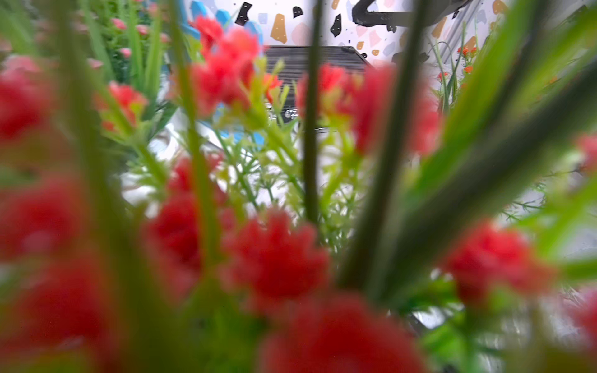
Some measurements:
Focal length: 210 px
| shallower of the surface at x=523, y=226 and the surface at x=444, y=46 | surface at x=523, y=226 |
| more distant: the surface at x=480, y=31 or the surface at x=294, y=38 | surface at x=480, y=31 |
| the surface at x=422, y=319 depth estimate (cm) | 5.0 |
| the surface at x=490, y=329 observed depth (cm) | 4.5 |
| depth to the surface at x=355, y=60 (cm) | 43.9 |
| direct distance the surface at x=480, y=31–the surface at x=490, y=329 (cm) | 86.3 |
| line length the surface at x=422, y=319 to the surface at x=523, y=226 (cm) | 3.2 |
